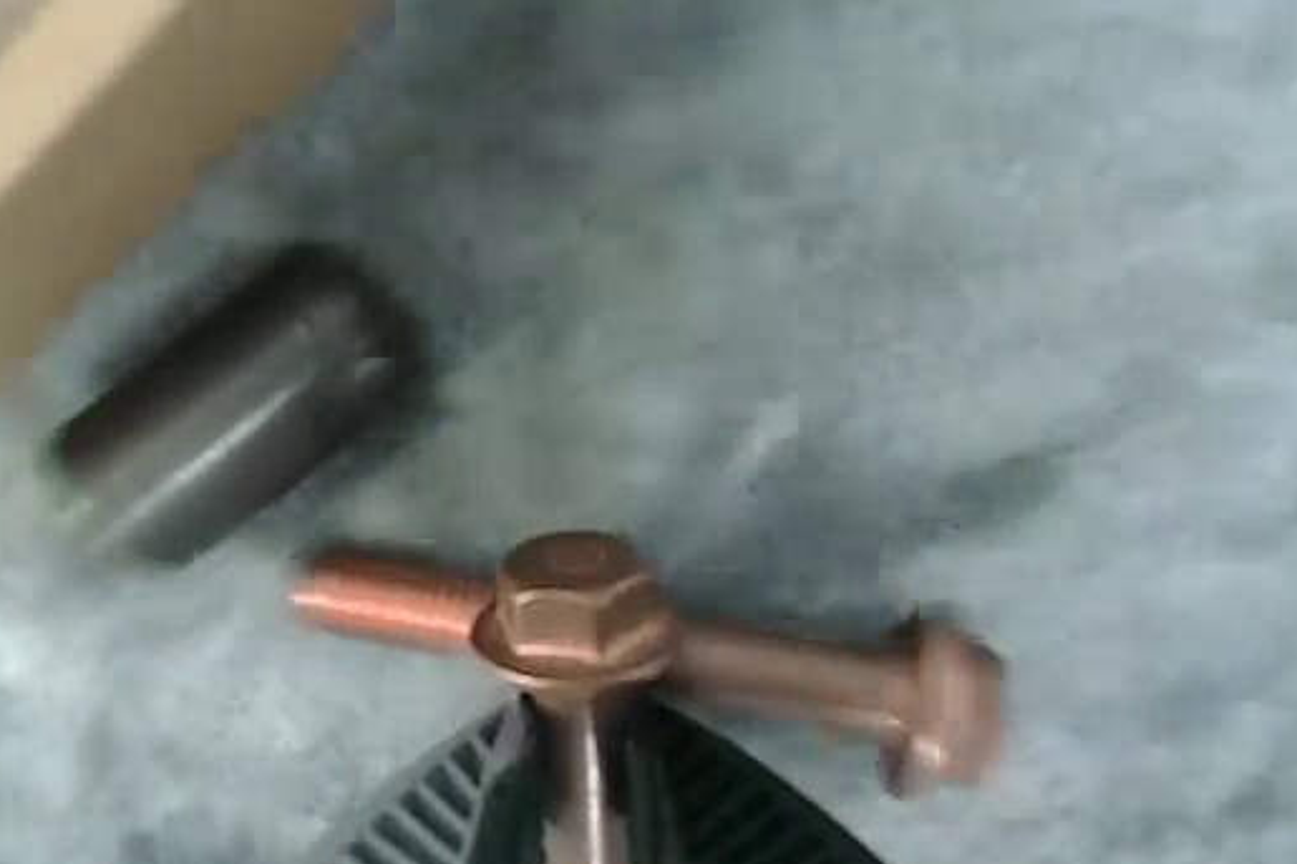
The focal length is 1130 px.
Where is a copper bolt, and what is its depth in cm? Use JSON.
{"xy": [588, 842], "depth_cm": 12.0}
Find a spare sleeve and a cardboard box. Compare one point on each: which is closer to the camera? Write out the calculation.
Spare sleeve: at (225, 437), depth: about 10.6 cm
Cardboard box: at (51, 175), depth: about 7.8 cm
Comparison: 7.8 < 10.6
Closer to the camera: cardboard box
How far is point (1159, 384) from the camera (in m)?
0.12
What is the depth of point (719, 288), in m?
0.12
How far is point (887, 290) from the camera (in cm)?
11.6
